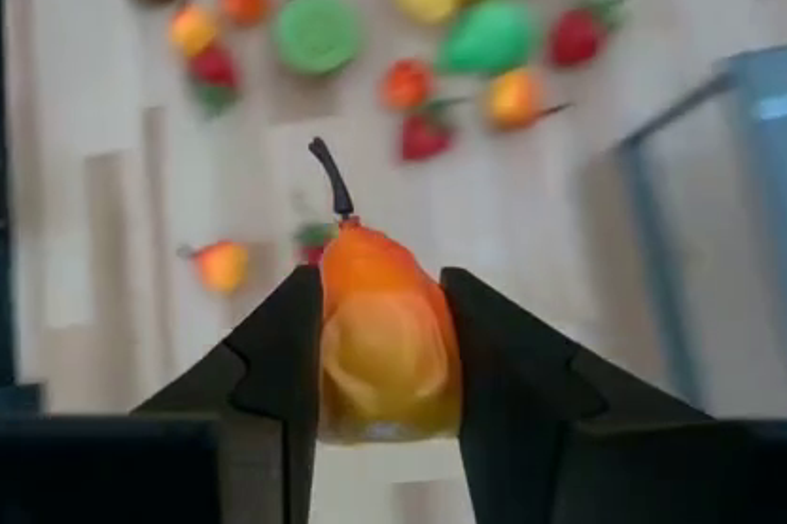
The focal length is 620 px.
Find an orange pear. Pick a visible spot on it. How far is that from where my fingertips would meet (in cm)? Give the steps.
Where the fingertips would meet: pixel (383, 291), depth ≈ 10.9 cm
Orange pear: pixel (383, 341), depth ≈ 9.0 cm
Forward = object depth − fingertip depth = 9.0 − 10.9 = -1.9 cm
Right of the fingertips ≈ -0.2 cm
Down from the fingertips ≈ 0.4 cm
Total distance = √(forward² + right² + down²) = √((-1.9)² + (-0.2)² + 0.4²) = 2.0 cm
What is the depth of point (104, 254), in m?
0.402
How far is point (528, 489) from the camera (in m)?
0.067
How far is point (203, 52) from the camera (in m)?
0.390
